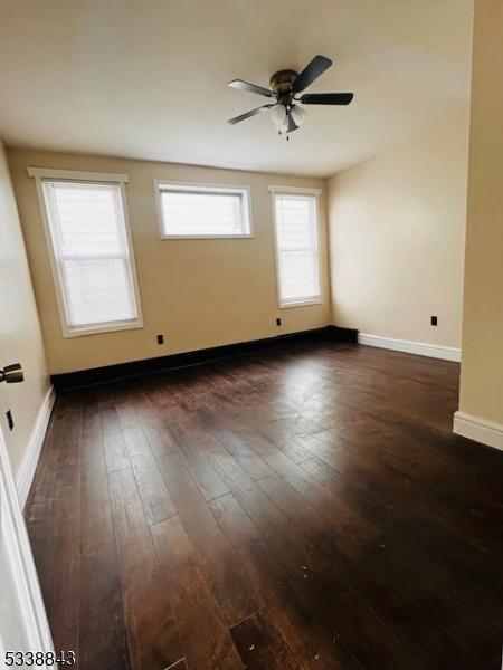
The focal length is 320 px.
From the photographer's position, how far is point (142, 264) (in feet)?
13.1

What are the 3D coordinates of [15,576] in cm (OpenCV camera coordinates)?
(-46, 47, 62)

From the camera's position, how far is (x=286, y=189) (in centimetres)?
486

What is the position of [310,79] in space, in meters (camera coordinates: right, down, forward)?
(0.39, -1.69, 2.11)

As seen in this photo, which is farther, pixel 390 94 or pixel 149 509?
pixel 390 94

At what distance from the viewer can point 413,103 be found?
295cm

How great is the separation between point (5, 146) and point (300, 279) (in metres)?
3.98

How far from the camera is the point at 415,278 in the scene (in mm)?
4066

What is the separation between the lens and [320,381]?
3404 mm

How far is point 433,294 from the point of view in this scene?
153 inches

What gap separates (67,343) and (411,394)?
369 cm

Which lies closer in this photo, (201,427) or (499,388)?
(499,388)

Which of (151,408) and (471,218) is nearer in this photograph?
(471,218)

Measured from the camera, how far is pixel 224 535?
4.75 feet

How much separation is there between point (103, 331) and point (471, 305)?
3671 mm

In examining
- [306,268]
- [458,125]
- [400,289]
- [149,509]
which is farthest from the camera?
[306,268]

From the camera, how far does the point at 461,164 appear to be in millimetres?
3406

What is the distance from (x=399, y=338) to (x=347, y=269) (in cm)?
140

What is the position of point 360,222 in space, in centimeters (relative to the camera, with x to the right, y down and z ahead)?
(161, -166, 470)

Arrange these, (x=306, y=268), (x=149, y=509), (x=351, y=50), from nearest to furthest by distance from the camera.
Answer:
(x=149, y=509) < (x=351, y=50) < (x=306, y=268)

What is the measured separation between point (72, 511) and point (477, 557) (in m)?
1.89

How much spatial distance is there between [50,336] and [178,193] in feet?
7.78

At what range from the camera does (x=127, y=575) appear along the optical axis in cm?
128
